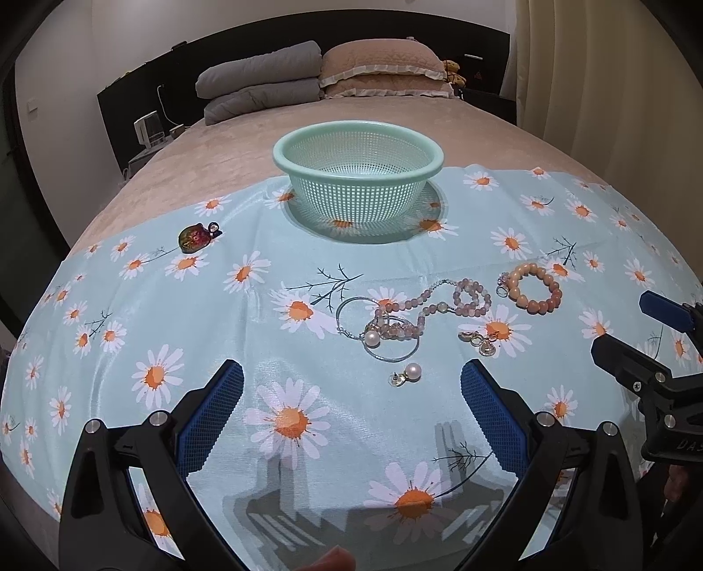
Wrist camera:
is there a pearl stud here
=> Yep.
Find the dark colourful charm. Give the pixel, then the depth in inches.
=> (x=193, y=237), 11.8 inches
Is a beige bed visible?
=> Yep.
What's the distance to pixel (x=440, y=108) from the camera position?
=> Roughly 32.8 inches from the viewpoint.
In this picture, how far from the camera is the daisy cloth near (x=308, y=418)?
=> The camera is 6.4 inches from the daisy cloth near (x=308, y=418).
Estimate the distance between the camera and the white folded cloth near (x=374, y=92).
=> I don't see the white folded cloth anywhere in the frame.
